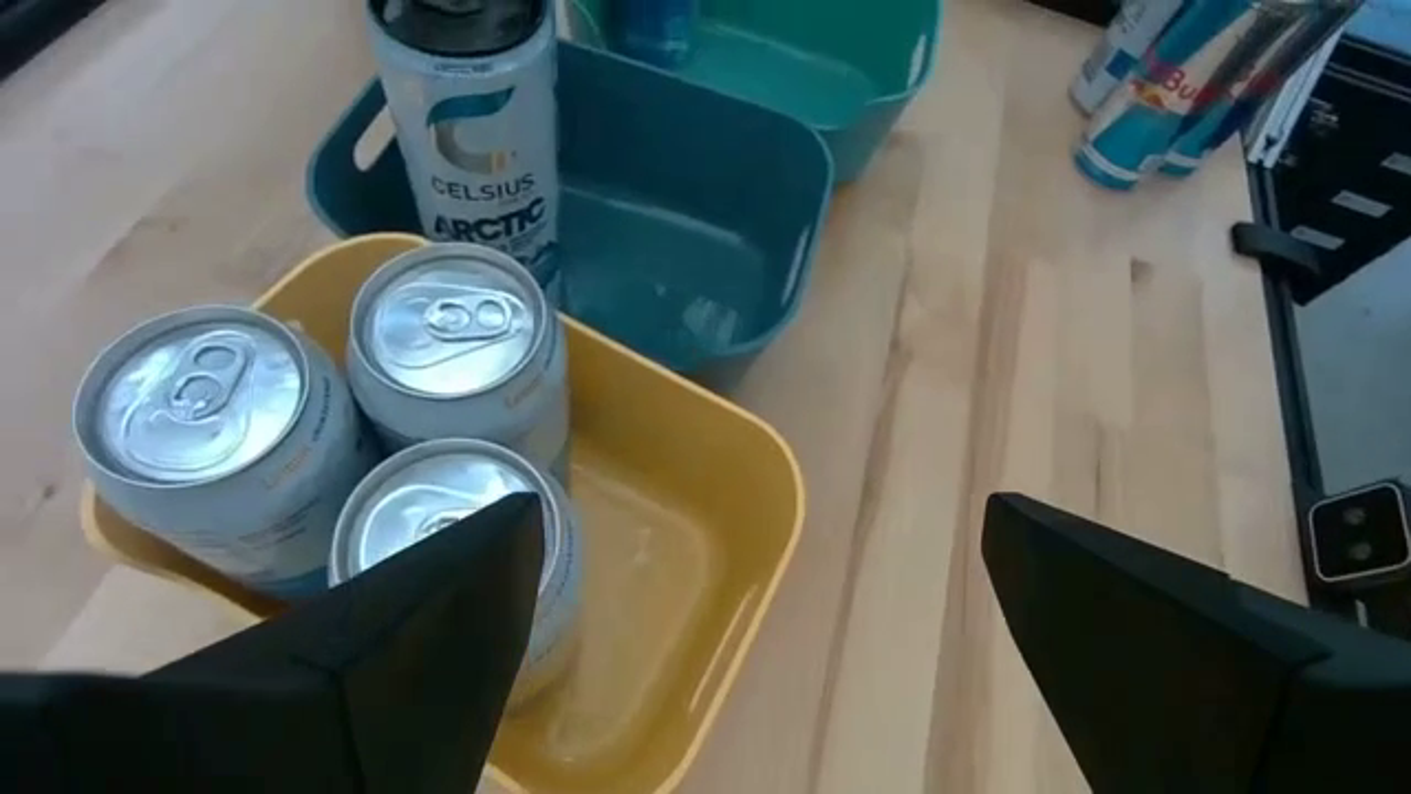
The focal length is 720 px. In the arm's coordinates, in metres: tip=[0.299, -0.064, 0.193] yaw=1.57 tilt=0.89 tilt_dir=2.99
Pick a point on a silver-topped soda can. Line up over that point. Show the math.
Silver-topped soda can: at (217, 422)
Going straight down, the gripper lands at: (647, 704)
Error right in the picture ≈ -0.126 m
Error up in the picture ≈ 0.049 m
Picture right, in the arm's axes = (cos(yaw), sin(yaw)) = (cos(1.57), sin(1.57)) = (0.001, 1.000)
Picture up, in the arm's axes = (-sin(yaw), cos(yaw)) = (-1.000, 0.001)
Move = error right × picture right + error up × picture up = -0.126 × (0.001, 1.000) + 0.049 × (-1.000, 0.001) = (-0.049, -0.126) m
Target = tip + move = (0.299, -0.064) + (-0.049, -0.126) = (0.250, -0.190) m
Length of the move = √((-0.049)² + (-0.126)²) = 0.135 m
Lined up already (within 0.02 m)? 0.135 ≥ 0.02, so no
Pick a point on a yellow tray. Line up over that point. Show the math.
Yellow tray: at (688, 484)
Going straight down, the gripper lands at: (647, 704)
Error right in the picture ≈ 0.011 m
Error up in the picture ≈ 0.084 m
Picture right, in the arm's axes = (cos(yaw), sin(yaw)) = (cos(1.57), sin(1.57)) = (0.001, 1.000)
Picture up, in the arm's axes = (-sin(yaw), cos(yaw)) = (-1.000, 0.001)
Move = error right × picture right + error up × picture up = 0.011 × (0.001, 1.000) + 0.084 × (-1.000, 0.001) = (-0.084, 0.011) m
Target = tip + move = (0.299, -0.064) + (-0.084, 0.011) = (0.215, -0.053) m
Length of the move = √((-0.084)² + 0.011²) = 0.085 m
Lined up already (within 0.02 m)? 0.085 ≥ 0.02, so no
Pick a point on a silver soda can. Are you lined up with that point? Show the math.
Silver soda can: at (457, 345)
Going straight down, the gripper lands at: (647, 704)
Error right in the picture ≈ -0.071 m
Error up in the picture ≈ 0.079 m
Picture right, in the arm's axes = (cos(yaw), sin(yaw)) = (cos(1.57), sin(1.57)) = (0.001, 1.000)
Picture up, in the arm's axes = (-sin(yaw), cos(yaw)) = (-1.000, 0.001)
Move = error right × picture right + error up × picture up = -0.071 × (0.001, 1.000) + 0.079 × (-1.000, 0.001) = (-0.079, -0.071) m
Target = tip + move = (0.299, -0.064) + (-0.079, -0.071) = (0.220, -0.135) m
Length of the move = √((-0.079)² + (-0.071)²) = 0.106 m
Lined up (within 0.02 m)? 0.106 ≥ 0.02, so no
